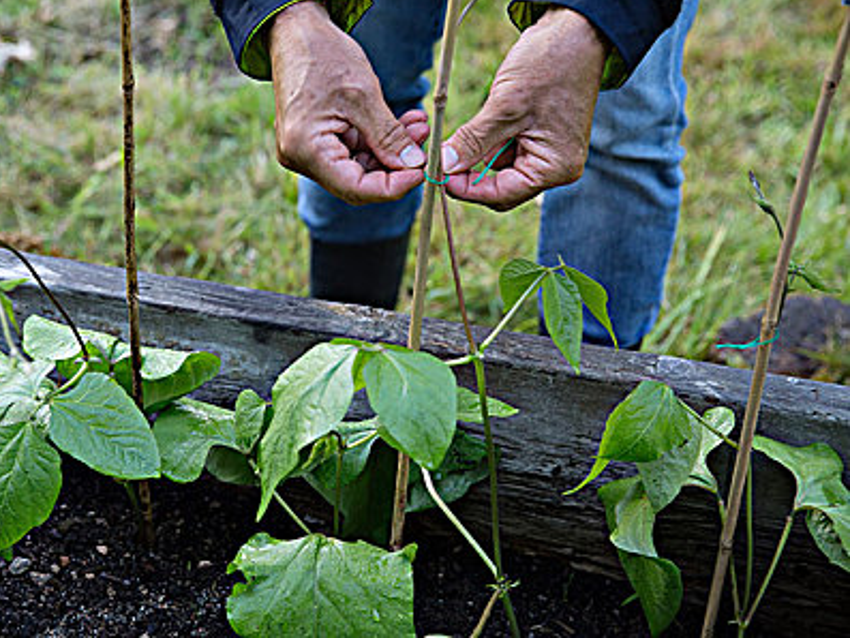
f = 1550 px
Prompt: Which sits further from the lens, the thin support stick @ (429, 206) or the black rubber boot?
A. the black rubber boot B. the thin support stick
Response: A

